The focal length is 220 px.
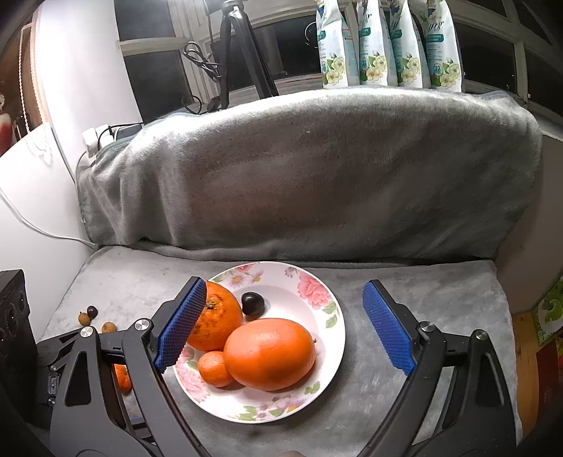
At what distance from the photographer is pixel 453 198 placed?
167 mm

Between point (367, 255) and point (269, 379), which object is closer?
point (269, 379)

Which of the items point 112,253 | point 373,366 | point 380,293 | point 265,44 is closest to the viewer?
point 380,293

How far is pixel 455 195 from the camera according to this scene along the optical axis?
0.537 feet

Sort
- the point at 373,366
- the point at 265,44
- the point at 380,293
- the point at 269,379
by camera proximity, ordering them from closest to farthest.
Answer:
the point at 380,293
the point at 269,379
the point at 373,366
the point at 265,44

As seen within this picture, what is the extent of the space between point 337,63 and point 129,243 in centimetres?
51.3

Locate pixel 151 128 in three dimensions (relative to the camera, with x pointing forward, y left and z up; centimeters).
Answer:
(24.7, 18.7, 13.3)

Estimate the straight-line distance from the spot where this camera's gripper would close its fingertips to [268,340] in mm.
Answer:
53

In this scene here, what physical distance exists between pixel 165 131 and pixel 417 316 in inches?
14.05

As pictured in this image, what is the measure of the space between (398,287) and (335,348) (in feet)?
0.349

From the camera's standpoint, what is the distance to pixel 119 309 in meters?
0.263

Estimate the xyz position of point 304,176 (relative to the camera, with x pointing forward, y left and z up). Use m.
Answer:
(0.203, -0.021, 0.043)

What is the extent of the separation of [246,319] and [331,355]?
10.5cm

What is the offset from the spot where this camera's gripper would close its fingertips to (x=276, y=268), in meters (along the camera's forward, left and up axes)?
(0.113, 0.009, -0.017)

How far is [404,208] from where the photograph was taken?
0.193m

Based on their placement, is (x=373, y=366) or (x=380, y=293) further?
(x=373, y=366)

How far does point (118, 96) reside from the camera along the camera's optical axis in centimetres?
44.0

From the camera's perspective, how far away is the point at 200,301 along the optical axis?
0.105m

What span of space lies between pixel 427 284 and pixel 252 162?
0.770ft

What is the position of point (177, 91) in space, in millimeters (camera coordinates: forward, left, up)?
(774, 481, 599)

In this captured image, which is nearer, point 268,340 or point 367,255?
point 268,340

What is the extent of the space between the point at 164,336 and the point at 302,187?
178 mm

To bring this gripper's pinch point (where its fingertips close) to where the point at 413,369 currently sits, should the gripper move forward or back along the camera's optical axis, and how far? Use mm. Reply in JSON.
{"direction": "back", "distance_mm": 77}

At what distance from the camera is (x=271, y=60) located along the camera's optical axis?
77.2cm

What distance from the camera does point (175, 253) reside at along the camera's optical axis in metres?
0.348

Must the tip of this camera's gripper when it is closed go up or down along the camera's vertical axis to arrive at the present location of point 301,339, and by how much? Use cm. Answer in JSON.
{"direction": "down", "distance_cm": 5.2}

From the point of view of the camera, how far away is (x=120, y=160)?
0.846 ft
